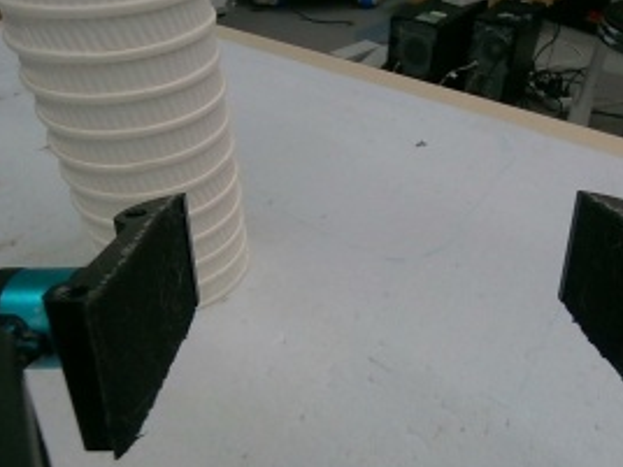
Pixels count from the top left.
measured depth of pixel column 59, row 8: 17 cm
range pixel column 442, row 10 to pixel column 189, row 82: 162 cm
depth margin pixel column 442, row 10 over pixel column 614, row 282: 152 cm
depth of pixel column 475, row 421: 21 cm
pixel column 296, row 284 observed depth: 27 cm
pixel column 189, row 82 depth value: 20 cm
pixel column 380, row 59 / pixel column 614, row 282 distance: 185 cm
range to pixel column 380, row 59: 182 cm
